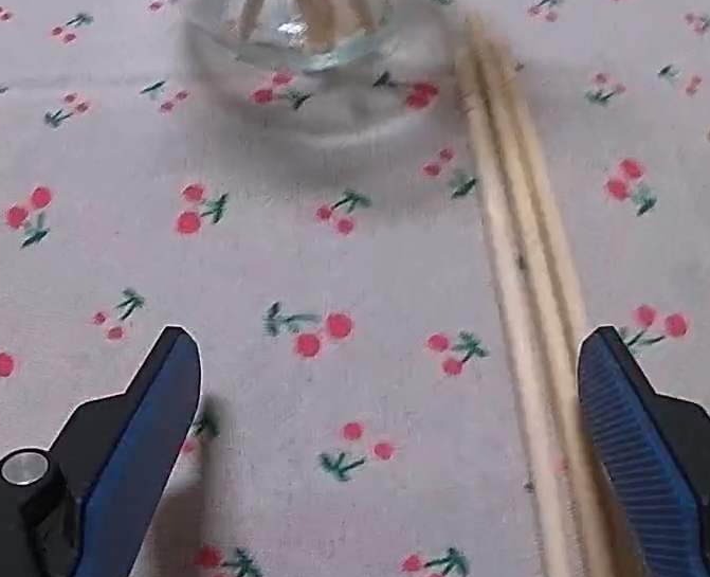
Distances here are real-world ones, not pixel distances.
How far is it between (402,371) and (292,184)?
58 mm

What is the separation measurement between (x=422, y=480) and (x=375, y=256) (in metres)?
0.057

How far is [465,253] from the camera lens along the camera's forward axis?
0.539 ft

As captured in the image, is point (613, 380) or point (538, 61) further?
point (538, 61)

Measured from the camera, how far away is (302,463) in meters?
0.139

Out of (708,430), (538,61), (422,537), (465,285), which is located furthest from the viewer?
(538,61)

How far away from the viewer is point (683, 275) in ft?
0.529

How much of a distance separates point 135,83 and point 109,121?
0.053ft

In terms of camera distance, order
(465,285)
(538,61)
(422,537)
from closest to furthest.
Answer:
(422,537) < (465,285) < (538,61)

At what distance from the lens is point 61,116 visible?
180 mm

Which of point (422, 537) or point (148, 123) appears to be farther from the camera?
point (148, 123)

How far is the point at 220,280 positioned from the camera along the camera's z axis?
6.24 inches

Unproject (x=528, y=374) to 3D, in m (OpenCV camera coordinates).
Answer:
(0.041, 0.021, 0.152)

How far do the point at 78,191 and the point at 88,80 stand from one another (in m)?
0.043

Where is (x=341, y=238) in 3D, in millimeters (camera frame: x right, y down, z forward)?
(-3, -13, 165)

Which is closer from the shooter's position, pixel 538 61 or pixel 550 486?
pixel 550 486

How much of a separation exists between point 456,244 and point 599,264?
0.126ft

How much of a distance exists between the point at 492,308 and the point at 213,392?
2.74 inches

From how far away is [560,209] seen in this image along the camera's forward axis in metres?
0.169

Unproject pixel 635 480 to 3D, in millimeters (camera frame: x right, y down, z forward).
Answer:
(42, 31, 91)

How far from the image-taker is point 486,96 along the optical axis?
0.185 metres

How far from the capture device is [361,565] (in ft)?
0.423

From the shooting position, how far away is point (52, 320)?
5.97 inches
